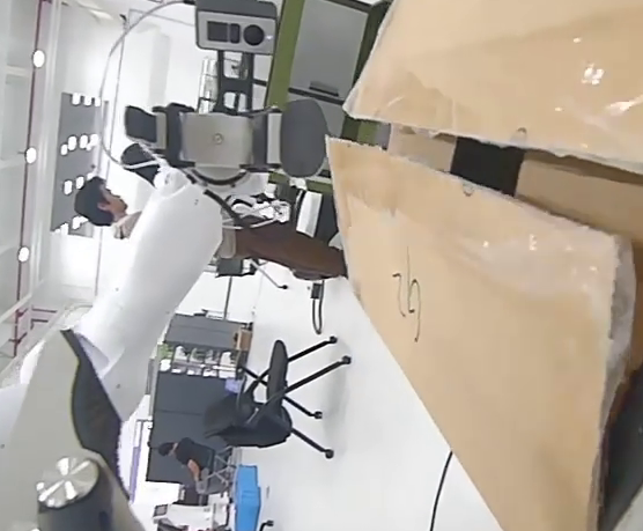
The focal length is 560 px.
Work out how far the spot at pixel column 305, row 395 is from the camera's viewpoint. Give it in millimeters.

3688 mm

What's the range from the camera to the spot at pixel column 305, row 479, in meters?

3.574 m

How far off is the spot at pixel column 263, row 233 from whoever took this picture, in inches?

122.8 in

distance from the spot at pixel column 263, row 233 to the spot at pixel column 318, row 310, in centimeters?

100.7 cm

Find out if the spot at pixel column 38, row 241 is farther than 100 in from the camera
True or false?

true

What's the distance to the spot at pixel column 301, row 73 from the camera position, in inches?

75.8 in

